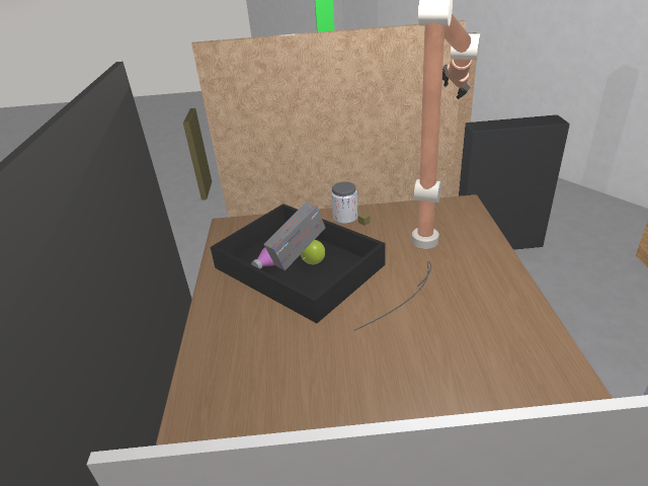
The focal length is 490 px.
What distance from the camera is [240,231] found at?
147.0cm

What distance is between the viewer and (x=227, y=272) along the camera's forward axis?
4.647 ft

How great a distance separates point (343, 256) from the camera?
144.9 centimetres

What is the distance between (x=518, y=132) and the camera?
234.1cm

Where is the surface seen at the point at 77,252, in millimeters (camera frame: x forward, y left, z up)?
(1039, 517, -20)

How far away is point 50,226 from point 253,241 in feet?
2.157

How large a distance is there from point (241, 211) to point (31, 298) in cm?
122.0

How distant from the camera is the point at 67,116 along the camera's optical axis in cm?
105.0

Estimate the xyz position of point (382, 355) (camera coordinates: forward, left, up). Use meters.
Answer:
(1.123, -0.134, -0.259)

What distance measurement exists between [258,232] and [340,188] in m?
0.293

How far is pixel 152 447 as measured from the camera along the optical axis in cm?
74.1

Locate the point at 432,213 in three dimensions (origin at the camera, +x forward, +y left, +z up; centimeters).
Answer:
(140.6, -31.3, 8.6)

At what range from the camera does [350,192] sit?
1.546 m

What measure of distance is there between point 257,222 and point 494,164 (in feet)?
4.709

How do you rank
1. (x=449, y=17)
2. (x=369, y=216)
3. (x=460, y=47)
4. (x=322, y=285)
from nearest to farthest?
(x=449, y=17) → (x=460, y=47) → (x=322, y=285) → (x=369, y=216)

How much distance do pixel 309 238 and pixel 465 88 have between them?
640 millimetres

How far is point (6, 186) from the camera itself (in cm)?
82.2

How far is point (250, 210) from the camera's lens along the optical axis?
6.726ft

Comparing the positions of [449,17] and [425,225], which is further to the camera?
[425,225]

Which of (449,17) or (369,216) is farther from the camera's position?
(369,216)

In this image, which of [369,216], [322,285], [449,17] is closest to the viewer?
[449,17]

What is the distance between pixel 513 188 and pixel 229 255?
1719 mm
